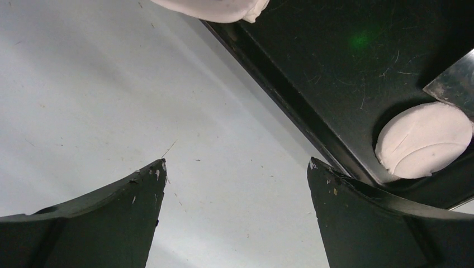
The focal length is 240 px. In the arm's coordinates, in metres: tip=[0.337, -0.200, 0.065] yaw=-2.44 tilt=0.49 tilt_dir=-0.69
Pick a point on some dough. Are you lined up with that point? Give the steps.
Dough: at (425, 137)
Where the gripper would land: (243, 132)
Offset right in the image ≈ 0.141 m
Offset up in the image ≈ 0.003 m
Image right, in the arm's axes = (cos(yaw), sin(yaw)) = (cos(-2.44), sin(-2.44)) = (-0.764, -0.645)
Image up, in the arm's axes = (-sin(yaw), cos(yaw)) = (0.645, -0.764)
Move = offset right · image right + offset up · image up = 0.141 · (-0.764, -0.645) + 0.003 · (0.645, -0.764) = (-0.106, -0.093) m
New position = tip + move = (0.337, -0.200) + (-0.106, -0.093) = (0.231, -0.293) m
Distance to move = √((-0.106)² + (-0.093)²) = 0.141 m
Lined up (within 0.02 m)? 0.141 ≥ 0.02, so no
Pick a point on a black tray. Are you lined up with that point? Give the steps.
Black tray: at (342, 58)
Where the gripper would land: (243, 132)
Offset right in the image ≈ 0.071 m
Offset up in the image ≈ 0.059 m
Image right, in the arm's axes = (cos(yaw), sin(yaw)) = (cos(-2.44), sin(-2.44)) = (-0.764, -0.645)
Image up, in the arm's axes = (-sin(yaw), cos(yaw)) = (0.645, -0.764)
Move = offset right · image right + offset up · image up = 0.071 · (-0.764, -0.645) + 0.059 · (0.645, -0.764) = (-0.016, -0.091) m
New position = tip + move = (0.337, -0.200) + (-0.016, -0.091) = (0.321, -0.291) m
Distance to move = √((-0.016)² + (-0.091)²) = 0.092 m
Lined up (within 0.02 m)? 0.092 ≥ 0.02, so no
